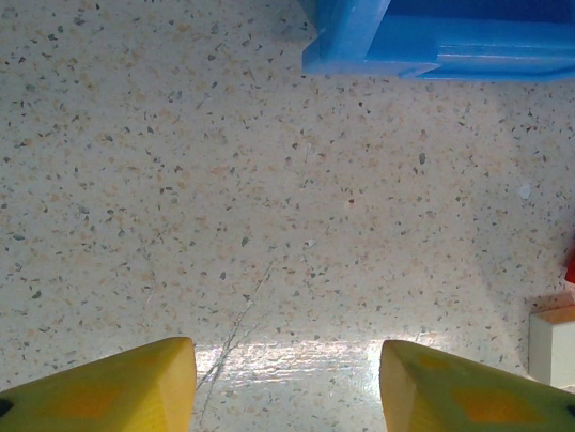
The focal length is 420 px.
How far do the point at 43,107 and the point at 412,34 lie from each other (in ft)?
0.469

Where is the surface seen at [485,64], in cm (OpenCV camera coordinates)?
(7.7, -5.9, 16.2)

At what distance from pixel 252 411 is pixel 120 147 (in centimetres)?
14.1

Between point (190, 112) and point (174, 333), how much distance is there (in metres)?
0.100

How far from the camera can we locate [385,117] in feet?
0.644

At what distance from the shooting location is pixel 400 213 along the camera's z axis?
20.6 centimetres

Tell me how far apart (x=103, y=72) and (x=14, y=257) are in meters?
0.085

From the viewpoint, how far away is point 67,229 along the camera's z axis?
174mm

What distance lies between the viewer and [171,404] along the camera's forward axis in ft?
0.250

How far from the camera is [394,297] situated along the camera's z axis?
21.4 centimetres

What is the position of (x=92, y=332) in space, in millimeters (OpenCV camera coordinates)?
(-87, 51, 183)

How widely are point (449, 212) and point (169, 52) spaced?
0.501 ft

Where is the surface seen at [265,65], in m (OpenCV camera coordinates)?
(-0.010, -0.066, 0.180)

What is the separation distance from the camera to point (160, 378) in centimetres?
7.1

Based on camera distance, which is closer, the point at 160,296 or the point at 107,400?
the point at 107,400

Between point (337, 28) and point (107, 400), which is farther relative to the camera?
point (337, 28)

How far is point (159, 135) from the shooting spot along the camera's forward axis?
17.6 cm

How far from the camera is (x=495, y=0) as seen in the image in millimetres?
194

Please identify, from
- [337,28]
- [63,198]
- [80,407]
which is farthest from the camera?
[63,198]

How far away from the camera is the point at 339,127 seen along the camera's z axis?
7.57 inches

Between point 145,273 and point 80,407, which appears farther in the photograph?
point 145,273

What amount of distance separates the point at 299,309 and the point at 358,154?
0.080 metres

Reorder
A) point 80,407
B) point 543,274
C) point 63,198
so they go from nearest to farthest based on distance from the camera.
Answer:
point 80,407 < point 63,198 < point 543,274
